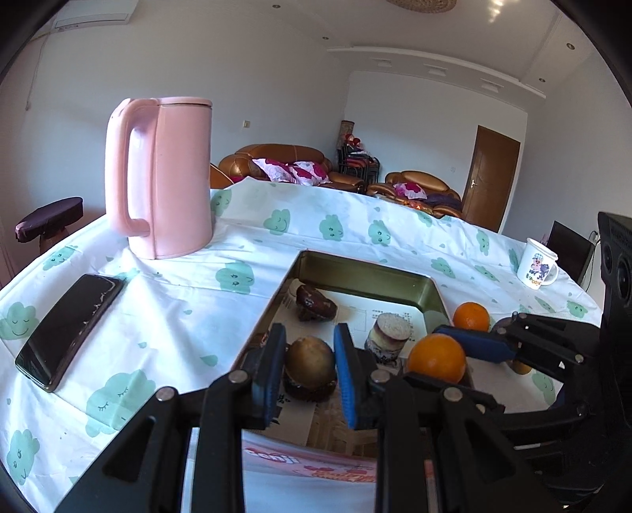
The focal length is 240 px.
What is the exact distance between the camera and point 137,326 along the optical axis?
0.570 ft

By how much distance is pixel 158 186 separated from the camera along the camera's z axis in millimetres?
242

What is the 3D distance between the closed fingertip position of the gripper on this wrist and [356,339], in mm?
94

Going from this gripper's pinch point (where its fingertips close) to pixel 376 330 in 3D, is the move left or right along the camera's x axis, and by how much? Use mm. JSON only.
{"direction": "right", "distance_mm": 55}

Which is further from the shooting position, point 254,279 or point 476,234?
point 476,234

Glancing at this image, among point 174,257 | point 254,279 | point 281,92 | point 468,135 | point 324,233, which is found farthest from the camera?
point 468,135

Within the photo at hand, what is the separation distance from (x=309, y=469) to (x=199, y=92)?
9.135 ft

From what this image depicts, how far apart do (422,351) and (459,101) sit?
192.45 inches

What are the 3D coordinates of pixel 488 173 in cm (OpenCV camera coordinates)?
(314.8, -170.9, 313.2)

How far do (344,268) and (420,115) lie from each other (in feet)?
15.26

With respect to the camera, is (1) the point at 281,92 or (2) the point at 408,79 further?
(2) the point at 408,79

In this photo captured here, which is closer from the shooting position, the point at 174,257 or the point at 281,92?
the point at 174,257

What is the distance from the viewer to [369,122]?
3.95 m

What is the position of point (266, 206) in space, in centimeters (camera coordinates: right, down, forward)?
(-7.7, -11.5, 41.9)

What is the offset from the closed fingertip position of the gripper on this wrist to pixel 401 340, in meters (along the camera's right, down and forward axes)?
(0.073, 0.021, 0.045)

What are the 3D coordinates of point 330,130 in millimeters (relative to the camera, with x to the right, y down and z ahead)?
(402, -2590, 3950)

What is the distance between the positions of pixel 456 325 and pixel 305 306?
0.17 metres

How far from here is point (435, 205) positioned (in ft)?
10.54

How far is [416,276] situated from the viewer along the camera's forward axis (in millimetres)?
243

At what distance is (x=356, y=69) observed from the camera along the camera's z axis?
349.8 cm

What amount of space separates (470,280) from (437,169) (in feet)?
13.91

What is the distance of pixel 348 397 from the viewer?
0.07 m

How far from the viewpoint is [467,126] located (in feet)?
9.87

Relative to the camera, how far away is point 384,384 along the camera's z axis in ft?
0.24

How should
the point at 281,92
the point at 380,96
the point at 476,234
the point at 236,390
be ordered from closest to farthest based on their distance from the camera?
the point at 236,390, the point at 476,234, the point at 281,92, the point at 380,96

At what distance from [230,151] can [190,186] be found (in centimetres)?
265.4

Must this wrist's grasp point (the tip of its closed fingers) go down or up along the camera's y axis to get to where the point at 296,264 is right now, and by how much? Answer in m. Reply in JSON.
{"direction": "up", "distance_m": 0.041}
